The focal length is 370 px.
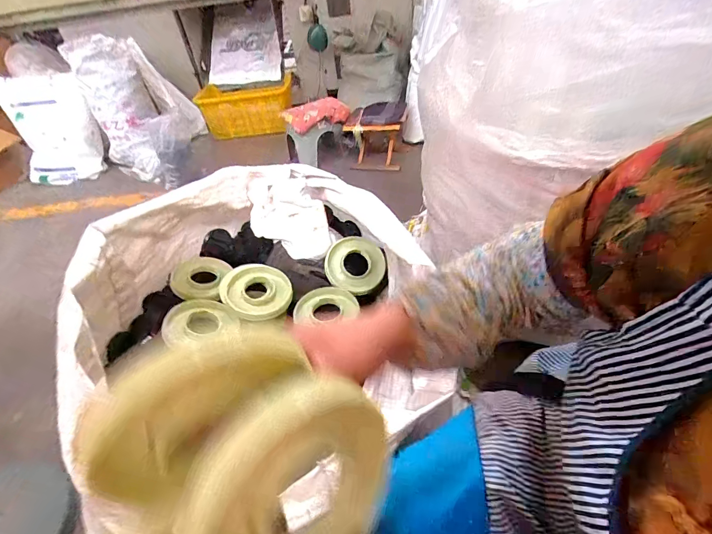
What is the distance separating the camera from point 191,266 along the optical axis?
33.41 inches

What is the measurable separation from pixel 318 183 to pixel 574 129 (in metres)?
0.544

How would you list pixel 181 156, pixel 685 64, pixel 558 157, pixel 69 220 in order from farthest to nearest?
1. pixel 181 156
2. pixel 69 220
3. pixel 558 157
4. pixel 685 64

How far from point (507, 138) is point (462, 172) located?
0.143 meters

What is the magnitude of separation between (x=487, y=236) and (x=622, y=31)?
381mm

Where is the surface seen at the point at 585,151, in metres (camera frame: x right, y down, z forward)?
(0.343, -0.172, 0.552)

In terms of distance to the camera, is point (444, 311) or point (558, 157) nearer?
point (444, 311)

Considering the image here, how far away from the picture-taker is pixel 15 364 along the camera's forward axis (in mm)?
1396

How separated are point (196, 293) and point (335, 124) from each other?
189.7 cm

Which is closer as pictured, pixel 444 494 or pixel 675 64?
pixel 444 494

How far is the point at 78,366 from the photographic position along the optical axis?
1.433 feet

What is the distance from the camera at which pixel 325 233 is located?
86.7 cm

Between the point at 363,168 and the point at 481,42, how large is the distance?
174.5 centimetres

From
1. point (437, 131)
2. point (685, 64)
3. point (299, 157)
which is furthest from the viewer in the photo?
point (299, 157)

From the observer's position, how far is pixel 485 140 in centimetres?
61.9

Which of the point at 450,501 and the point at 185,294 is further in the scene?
the point at 185,294

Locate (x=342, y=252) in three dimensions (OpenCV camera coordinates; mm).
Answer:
(-31, -34, 830)

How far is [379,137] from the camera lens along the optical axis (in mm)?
2347

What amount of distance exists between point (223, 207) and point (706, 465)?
80.6 centimetres

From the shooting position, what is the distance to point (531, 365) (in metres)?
0.532

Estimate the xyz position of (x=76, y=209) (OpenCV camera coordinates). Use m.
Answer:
(-1.578, -0.327, 2.095)

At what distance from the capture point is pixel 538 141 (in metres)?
0.562

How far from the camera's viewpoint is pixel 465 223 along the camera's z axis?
0.802m
